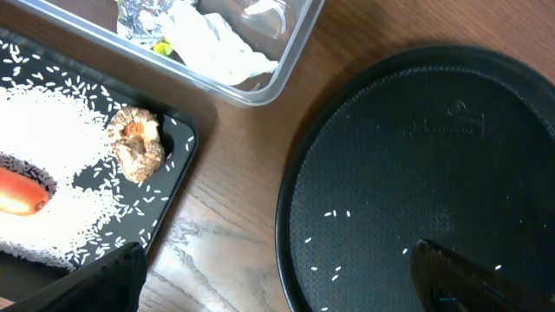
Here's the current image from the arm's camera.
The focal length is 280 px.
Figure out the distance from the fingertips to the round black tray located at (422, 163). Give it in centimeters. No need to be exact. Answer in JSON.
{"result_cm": 25}
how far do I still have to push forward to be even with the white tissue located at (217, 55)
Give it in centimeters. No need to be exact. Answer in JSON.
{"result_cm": 19}
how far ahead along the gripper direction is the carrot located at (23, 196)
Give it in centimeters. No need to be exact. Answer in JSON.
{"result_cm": 12}
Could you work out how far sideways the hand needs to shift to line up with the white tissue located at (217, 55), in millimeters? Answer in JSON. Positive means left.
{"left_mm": 54}
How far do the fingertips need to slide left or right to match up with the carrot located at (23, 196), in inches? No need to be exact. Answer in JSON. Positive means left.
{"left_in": 8}
